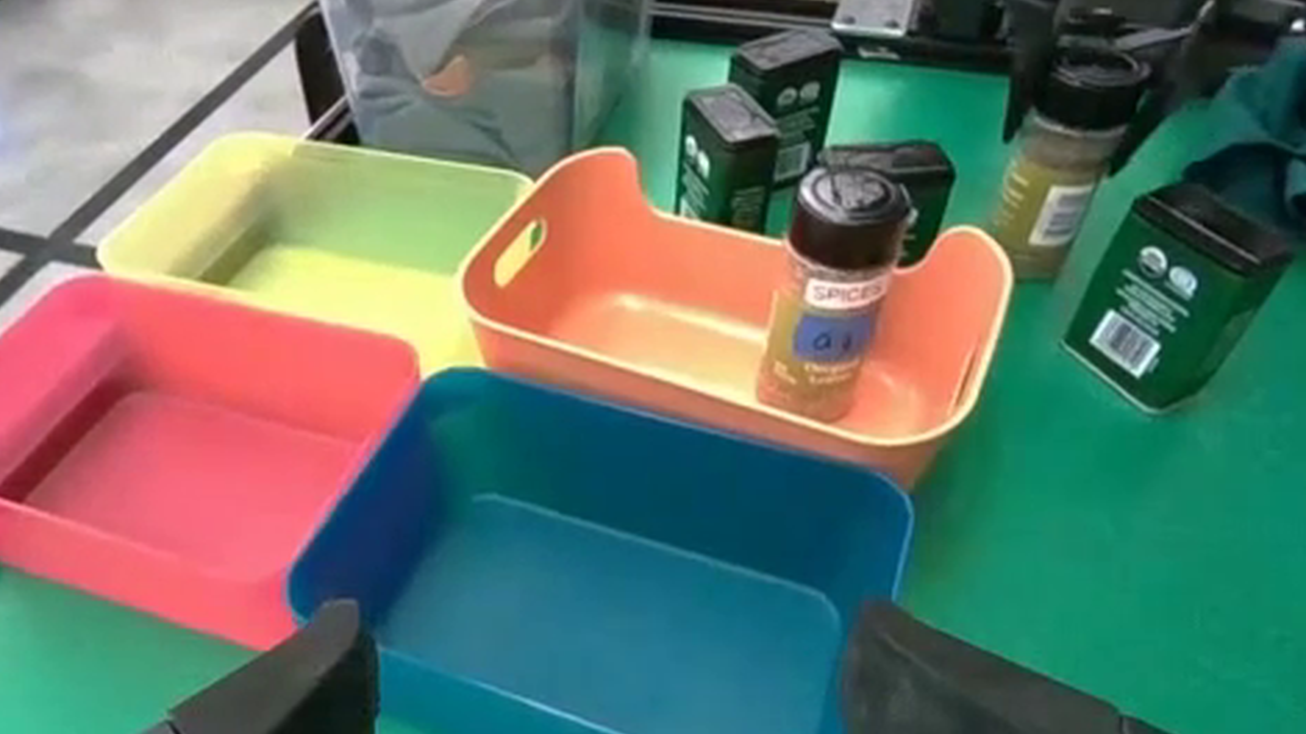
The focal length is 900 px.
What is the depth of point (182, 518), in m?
0.40
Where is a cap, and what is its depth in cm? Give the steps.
Pixel: (851, 207)
Opposite edges: (794, 199), (903, 235)
Size in pixels = sqrt((903 - 794)**2 + (235 - 199)**2) = 115 px
True size ~ 4.3 cm
Depth = focal length * true size / size in pixels = 900 * 4.3 / 115 = 33.7 cm
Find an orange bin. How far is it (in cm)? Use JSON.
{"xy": [615, 290], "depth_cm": 47.9}
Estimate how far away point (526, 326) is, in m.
0.44
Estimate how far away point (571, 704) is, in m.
0.34
